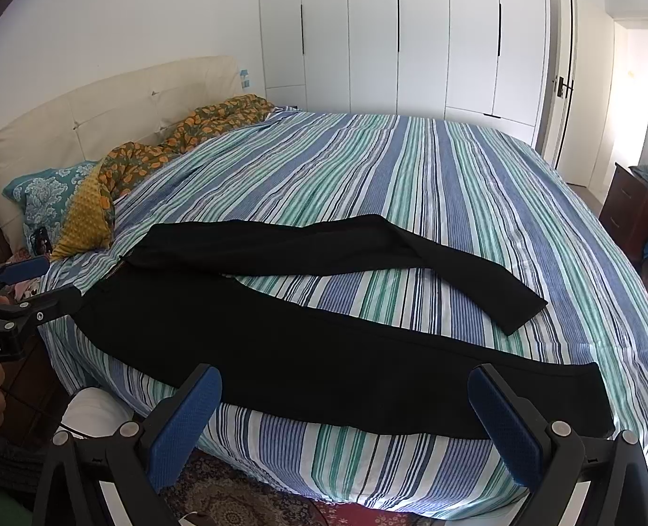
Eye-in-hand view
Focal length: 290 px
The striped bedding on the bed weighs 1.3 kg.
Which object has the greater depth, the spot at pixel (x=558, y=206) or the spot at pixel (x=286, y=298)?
The spot at pixel (x=558, y=206).
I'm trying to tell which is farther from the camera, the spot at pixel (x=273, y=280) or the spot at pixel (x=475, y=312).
The spot at pixel (x=273, y=280).
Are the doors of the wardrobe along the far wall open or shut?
The wardrobe doors are shut.
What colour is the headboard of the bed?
Cream or beige
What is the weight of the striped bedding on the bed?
The striped bedding weighs 1.3 kg.
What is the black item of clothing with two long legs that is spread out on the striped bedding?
A pair of trousers
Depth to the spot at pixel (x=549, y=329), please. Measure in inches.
13.7 in.
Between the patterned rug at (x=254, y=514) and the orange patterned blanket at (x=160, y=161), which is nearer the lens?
The patterned rug.
